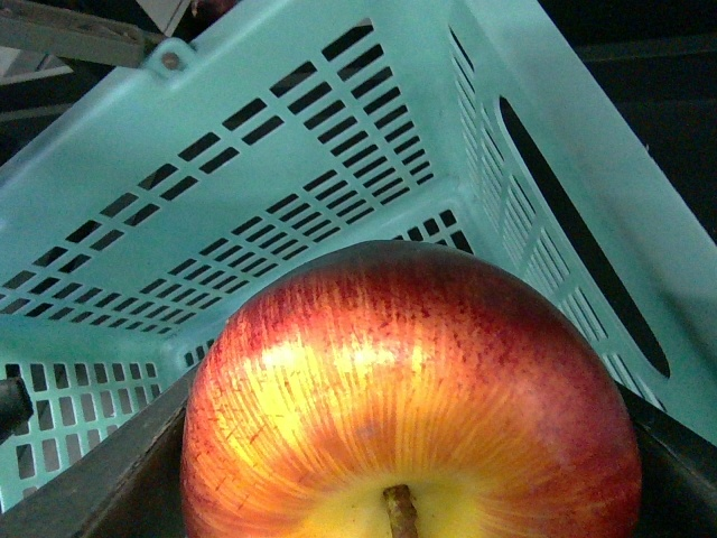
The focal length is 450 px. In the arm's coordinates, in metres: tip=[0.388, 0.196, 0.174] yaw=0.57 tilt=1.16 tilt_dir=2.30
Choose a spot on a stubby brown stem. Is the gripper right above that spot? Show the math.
Stubby brown stem: pixel (398, 511)
Going straight down, the gripper lands at: (393, 374)
Gap right in the image ~ 0.006 m
Gap up in the image ~ -0.030 m
Image right, in the arm's axes = (cos(yaw), sin(yaw)) = (cos(0.57), sin(0.57)) = (0.842, 0.540)
Image up, in the arm's axes = (-sin(yaw), cos(yaw)) = (-0.540, 0.842)
Move = gap right * image right + gap up * image up = 0.006 * (0.842, 0.540) + (-0.030) * (-0.540, 0.842) = (0.021, -0.022) m
New position = tip + move = (0.388, 0.196) + (0.021, -0.022) = (0.409, 0.174) m
Length of the move = sqrt(0.021**2 + (-0.022)**2) = 0.030 m
Lined up (within 0.02 m)? 0.030 >= 0.02, so no
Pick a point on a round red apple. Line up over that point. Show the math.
Round red apple: pixel (409, 416)
Going straight down, the gripper lands at: (393, 374)
Gap right in the image ~ 0.011 m
Gap up in the image ~ -0.020 m
Image right, in the arm's axes = (cos(yaw), sin(yaw)) = (cos(0.57), sin(0.57)) = (0.842, 0.540)
Image up, in the arm's axes = (-sin(yaw), cos(yaw)) = (-0.540, 0.842)
Move = gap right * image right + gap up * image up = 0.011 * (0.842, 0.540) + (-0.020) * (-0.540, 0.842) = (0.020, -0.011) m
New position = tip + move = (0.388, 0.196) + (0.020, -0.011) = (0.408, 0.185) m
Length of the move = sqrt(0.020**2 + (-0.011)**2) = 0.023 m
Lined up to begin with (within 0.02 m)? 0.023 >= 0.02, so no
